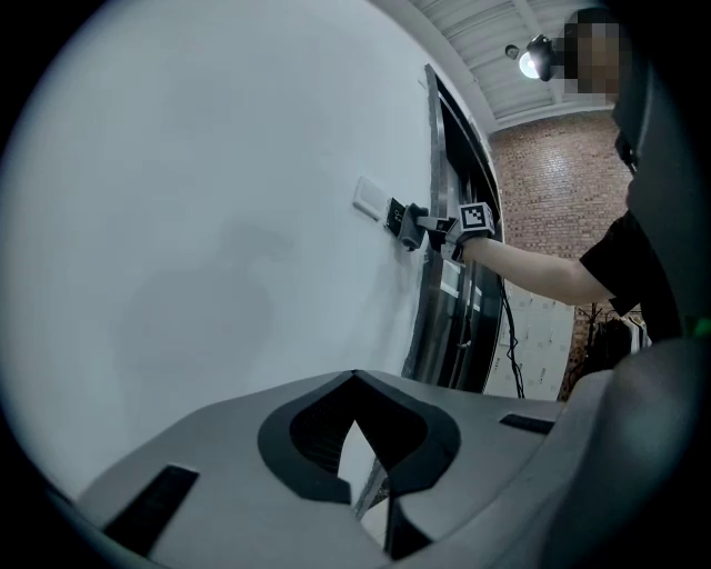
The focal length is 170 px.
**Tell me how far into the scene point 446,361 sits, measured from the camera.**
about 1103 mm

**Which has more distance from the camera: point 287,199 or point 242,207?**
point 287,199

**Find the depth of point 313,192.**
about 290 mm

**Tell me how far into the scene point 480,243 sits, measured from the camera.**
about 321 mm

**Point 398,351 to point 313,192, how far?**
about 437 mm

